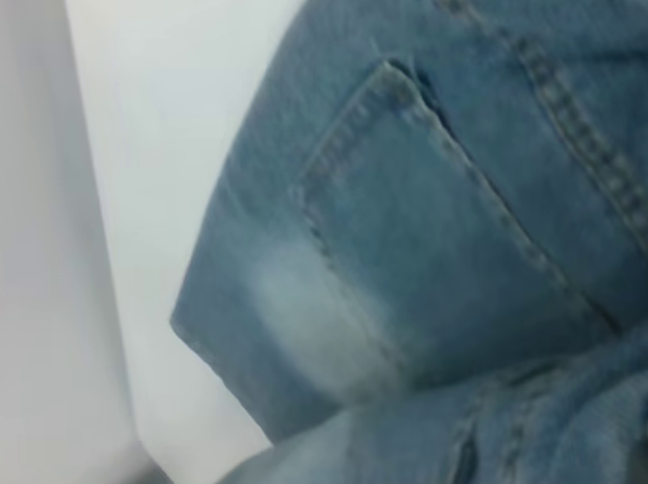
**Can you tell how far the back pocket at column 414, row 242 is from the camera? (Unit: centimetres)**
about 29 cm

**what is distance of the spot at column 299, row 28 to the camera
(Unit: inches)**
about 11 in

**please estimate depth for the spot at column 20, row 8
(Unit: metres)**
about 0.41 m

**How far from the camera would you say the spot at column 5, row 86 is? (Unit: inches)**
about 17 in

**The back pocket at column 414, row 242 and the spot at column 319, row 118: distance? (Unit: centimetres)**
about 5 cm

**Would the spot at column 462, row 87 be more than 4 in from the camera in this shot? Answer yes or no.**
yes

